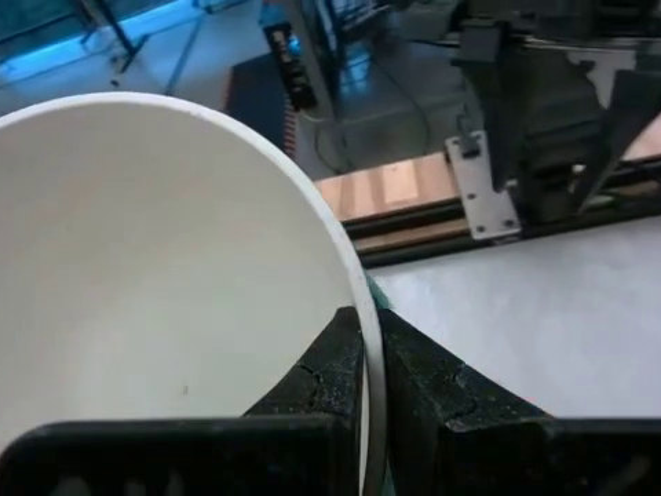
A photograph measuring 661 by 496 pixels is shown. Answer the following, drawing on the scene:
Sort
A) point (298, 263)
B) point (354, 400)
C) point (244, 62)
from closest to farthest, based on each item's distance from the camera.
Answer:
point (354, 400) < point (298, 263) < point (244, 62)

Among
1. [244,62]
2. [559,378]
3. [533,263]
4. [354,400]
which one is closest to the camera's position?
[354,400]

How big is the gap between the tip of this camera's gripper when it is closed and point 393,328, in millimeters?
18

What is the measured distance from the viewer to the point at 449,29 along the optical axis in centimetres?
25.0

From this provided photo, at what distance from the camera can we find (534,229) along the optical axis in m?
0.482

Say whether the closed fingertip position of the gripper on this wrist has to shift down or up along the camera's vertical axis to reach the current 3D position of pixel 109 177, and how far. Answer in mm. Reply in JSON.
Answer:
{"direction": "up", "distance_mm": 42}

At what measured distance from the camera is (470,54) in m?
0.240

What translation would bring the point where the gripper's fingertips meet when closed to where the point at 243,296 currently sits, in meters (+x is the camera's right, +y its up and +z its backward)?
(-0.037, 0.004, -0.035)

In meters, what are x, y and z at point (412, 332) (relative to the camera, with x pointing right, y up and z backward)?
(0.016, -0.017, -0.089)

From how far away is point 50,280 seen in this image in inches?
5.84

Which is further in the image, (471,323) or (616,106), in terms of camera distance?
(471,323)

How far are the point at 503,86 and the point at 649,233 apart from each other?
1.064 feet

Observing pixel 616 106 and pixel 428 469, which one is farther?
pixel 616 106

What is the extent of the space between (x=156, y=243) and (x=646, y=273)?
459 mm

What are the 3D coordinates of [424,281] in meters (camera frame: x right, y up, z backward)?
(0.103, -0.037, -0.492)

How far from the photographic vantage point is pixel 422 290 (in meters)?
0.487

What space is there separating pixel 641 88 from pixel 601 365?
271 mm

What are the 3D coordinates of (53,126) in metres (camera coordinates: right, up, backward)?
(-0.078, 0.034, -0.124)

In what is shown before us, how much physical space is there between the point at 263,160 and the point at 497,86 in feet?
0.595

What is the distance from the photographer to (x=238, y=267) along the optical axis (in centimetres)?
14.3

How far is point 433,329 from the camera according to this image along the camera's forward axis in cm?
45.2

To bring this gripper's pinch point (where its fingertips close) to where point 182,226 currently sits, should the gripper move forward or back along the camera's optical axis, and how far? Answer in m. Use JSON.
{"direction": "forward", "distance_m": 0.035}

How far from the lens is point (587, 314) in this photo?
417mm

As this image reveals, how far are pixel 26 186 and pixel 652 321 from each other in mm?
470

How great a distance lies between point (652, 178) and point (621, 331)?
0.183m

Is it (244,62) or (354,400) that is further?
(244,62)

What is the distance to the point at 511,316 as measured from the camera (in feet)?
1.432
